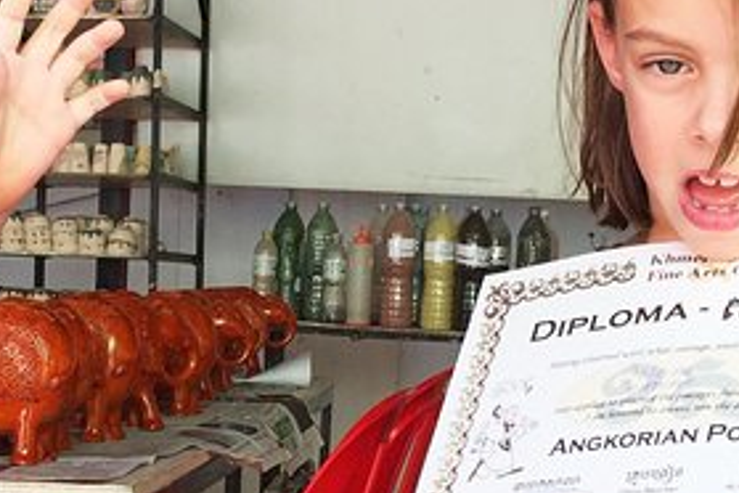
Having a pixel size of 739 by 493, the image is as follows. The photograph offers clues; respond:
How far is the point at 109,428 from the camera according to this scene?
10.6ft

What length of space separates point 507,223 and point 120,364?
3579 mm

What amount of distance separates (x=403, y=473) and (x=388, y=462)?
3cm

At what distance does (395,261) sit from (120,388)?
302 centimetres

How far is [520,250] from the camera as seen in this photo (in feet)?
20.9

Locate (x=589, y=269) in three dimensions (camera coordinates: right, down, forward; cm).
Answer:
(15, 2, 115)

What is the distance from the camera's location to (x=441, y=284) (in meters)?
6.14

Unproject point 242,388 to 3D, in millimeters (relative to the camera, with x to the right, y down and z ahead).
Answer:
(-342, 383, 4504)

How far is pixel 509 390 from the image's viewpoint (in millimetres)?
1127

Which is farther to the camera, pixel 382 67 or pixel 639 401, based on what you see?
pixel 382 67

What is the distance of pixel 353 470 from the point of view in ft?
8.26

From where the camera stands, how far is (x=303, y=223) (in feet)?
21.6

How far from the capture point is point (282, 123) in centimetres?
634

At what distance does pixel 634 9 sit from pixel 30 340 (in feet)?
5.94

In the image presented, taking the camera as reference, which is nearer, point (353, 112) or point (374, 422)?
point (374, 422)

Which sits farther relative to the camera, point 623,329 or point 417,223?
point 417,223

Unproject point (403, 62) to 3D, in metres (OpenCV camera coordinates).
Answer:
(0.12, -0.68, 6.32)

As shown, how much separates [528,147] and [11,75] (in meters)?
5.17

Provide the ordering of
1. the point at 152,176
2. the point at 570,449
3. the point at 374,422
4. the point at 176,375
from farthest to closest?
the point at 152,176 > the point at 176,375 > the point at 374,422 > the point at 570,449

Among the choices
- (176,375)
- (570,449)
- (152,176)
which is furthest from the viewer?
(152,176)

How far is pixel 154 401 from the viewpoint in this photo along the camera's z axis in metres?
3.48

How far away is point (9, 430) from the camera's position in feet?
9.02

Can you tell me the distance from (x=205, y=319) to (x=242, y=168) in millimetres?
2446
